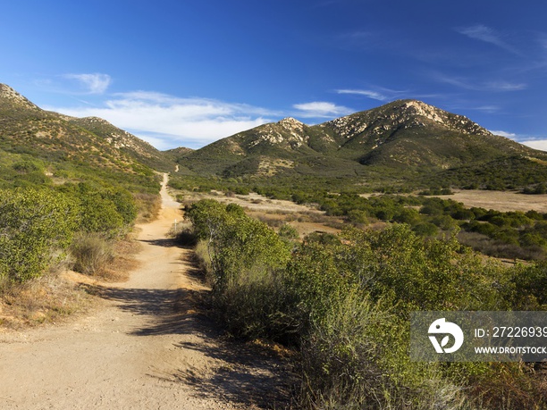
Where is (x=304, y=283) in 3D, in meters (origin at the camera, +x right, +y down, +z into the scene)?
(0.56, 1.43, 5.74)

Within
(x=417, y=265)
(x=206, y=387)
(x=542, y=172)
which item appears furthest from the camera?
(x=542, y=172)

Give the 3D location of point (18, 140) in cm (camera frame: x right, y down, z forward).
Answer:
(-3767, -948, 4623)

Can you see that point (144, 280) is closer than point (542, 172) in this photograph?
Yes

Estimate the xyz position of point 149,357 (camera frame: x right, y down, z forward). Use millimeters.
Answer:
(-2244, 2772, 5702)

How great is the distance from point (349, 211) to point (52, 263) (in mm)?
25579

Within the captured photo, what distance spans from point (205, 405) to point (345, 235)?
4480 mm

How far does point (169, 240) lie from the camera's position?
1961cm

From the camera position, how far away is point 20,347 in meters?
5.62

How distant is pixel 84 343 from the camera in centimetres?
621

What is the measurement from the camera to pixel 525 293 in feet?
19.6

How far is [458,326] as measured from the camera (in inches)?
179

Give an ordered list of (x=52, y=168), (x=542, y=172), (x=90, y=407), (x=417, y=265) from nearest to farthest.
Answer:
1. (x=90, y=407)
2. (x=417, y=265)
3. (x=52, y=168)
4. (x=542, y=172)

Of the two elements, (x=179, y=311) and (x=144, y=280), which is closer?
(x=179, y=311)

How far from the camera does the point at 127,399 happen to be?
174 inches

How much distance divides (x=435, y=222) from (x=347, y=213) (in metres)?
8.04

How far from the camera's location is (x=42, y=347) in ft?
19.0

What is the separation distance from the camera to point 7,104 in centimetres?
6003

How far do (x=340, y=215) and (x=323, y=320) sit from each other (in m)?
27.2

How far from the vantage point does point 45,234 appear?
300 inches

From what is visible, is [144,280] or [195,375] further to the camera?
[144,280]

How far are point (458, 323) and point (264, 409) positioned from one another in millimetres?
3038

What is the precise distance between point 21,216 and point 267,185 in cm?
6292
